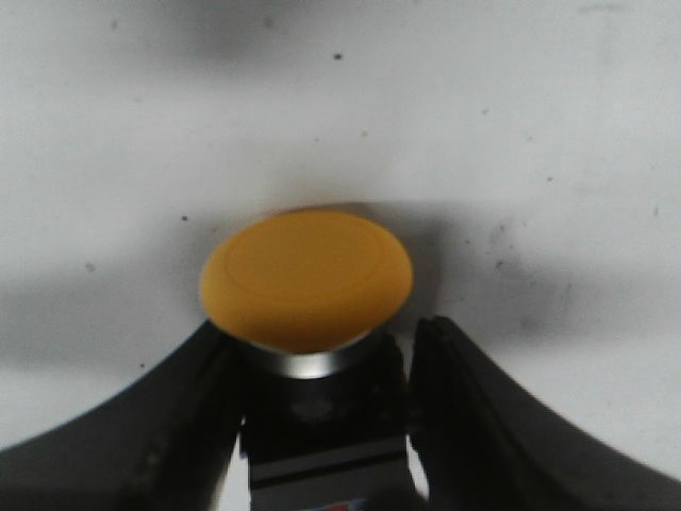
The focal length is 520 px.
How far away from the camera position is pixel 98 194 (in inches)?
4.01

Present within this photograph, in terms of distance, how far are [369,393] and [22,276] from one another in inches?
2.93

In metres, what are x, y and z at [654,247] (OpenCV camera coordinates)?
(0.073, 0.004, 0.122)

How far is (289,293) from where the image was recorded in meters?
0.092

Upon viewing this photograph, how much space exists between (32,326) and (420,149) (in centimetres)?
9.0

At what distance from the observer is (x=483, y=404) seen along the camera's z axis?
0.275 feet

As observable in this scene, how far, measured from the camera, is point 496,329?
127 mm

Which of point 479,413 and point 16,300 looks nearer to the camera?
point 479,413

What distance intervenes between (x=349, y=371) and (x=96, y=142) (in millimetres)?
64

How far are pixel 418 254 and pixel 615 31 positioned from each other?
5.8 centimetres

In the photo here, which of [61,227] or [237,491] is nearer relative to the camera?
[61,227]

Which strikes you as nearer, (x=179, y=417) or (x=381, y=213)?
(x=179, y=417)

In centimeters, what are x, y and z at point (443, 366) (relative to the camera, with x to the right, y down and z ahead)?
(2.0, 2.6, 10.0)

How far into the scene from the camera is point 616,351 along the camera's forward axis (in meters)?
0.134

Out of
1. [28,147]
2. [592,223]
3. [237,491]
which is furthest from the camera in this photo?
[237,491]

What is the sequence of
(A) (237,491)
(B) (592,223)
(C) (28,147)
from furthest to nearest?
(A) (237,491)
(B) (592,223)
(C) (28,147)

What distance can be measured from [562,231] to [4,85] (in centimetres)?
11.4

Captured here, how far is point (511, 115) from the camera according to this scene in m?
0.105

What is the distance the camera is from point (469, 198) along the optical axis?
112 millimetres

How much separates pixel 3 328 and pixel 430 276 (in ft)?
0.303

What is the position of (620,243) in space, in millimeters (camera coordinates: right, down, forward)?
(64, 3, 121)

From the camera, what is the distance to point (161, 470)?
0.067 metres

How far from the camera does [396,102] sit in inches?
4.00
